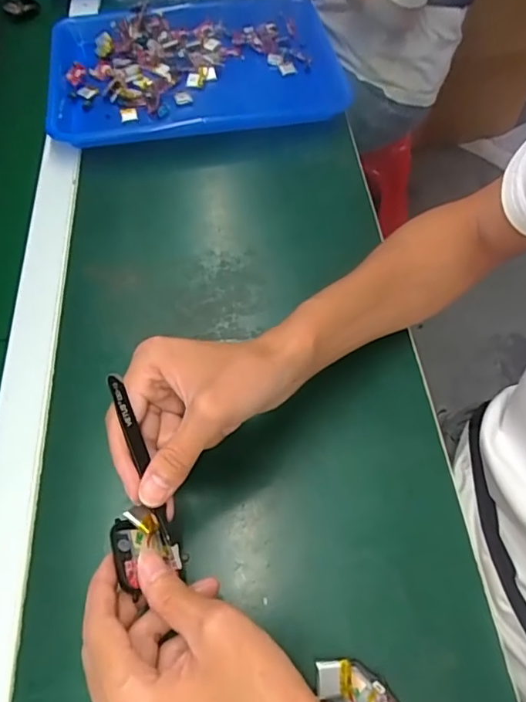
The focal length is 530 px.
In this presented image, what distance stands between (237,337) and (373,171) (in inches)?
34.63

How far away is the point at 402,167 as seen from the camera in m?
1.21

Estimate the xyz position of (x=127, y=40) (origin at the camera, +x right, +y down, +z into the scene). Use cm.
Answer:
(-17.1, -39.1, 65.9)

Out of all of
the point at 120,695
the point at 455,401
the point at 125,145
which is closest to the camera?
the point at 120,695

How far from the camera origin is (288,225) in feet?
1.70

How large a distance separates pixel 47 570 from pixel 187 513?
101 mm

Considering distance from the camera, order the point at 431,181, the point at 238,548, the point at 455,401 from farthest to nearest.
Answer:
the point at 431,181 → the point at 455,401 → the point at 238,548

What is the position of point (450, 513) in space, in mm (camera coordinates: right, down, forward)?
(130, 113, 368)

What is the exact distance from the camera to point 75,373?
1.395 feet

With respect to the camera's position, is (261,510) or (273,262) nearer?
(261,510)

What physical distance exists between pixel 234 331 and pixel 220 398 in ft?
0.50

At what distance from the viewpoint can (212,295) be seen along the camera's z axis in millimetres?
471

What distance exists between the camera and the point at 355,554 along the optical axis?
1.158ft

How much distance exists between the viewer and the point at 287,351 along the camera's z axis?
0.34 metres

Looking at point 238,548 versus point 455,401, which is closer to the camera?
point 238,548

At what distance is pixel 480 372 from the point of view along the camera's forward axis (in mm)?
1200

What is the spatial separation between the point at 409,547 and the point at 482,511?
0.17m

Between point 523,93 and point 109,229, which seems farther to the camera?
point 523,93

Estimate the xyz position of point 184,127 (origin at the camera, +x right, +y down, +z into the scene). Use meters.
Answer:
(-0.084, -0.239, 0.562)

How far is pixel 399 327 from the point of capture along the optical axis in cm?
42.9

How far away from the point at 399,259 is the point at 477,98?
51.65 inches

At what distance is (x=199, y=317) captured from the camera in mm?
456

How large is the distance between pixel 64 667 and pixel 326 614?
166 mm
